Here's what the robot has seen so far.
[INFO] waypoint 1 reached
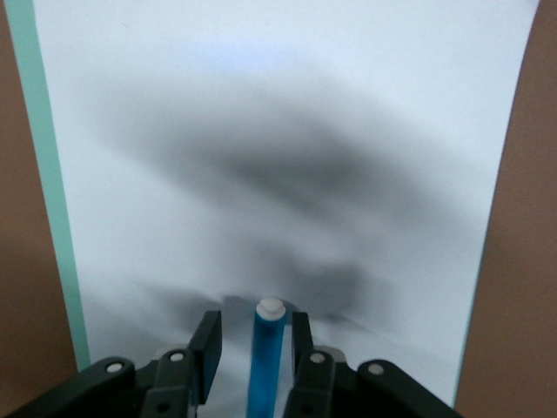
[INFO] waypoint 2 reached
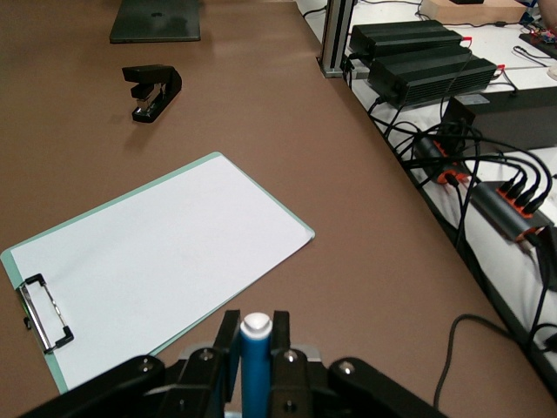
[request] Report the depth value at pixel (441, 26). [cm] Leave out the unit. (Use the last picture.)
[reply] 77.9
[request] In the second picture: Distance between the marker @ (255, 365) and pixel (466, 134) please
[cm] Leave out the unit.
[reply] 49.5
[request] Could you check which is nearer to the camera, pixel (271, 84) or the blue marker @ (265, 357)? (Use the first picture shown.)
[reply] pixel (271, 84)
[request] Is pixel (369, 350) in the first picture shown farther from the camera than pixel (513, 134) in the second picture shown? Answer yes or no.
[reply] No
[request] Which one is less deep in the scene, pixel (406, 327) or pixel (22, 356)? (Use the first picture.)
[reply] pixel (406, 327)
